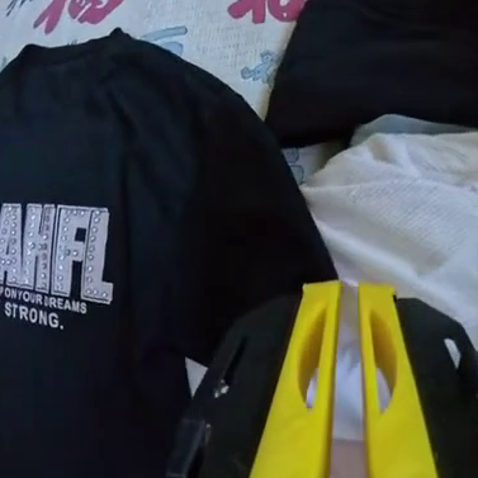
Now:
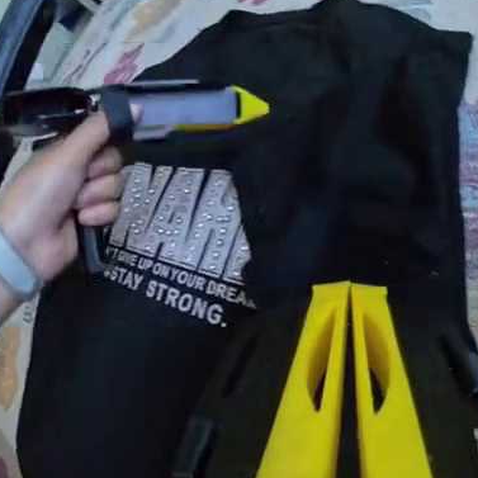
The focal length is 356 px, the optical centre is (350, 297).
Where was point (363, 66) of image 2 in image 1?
[123, 118]
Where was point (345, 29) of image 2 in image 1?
[110, 77]
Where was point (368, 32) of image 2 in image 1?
[127, 79]
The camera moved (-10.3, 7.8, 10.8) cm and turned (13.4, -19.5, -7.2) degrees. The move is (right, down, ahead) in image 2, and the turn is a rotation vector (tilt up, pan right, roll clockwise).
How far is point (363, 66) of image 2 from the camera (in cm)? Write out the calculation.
Match in image 1: (123, 118)
Lens distortion: too large to triangulate
Estimated depth ~ 26.9 cm
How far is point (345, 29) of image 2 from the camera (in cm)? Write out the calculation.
Match in image 1: (110, 77)
Lens distortion: too large to triangulate
Estimated depth ~ 27.8 cm
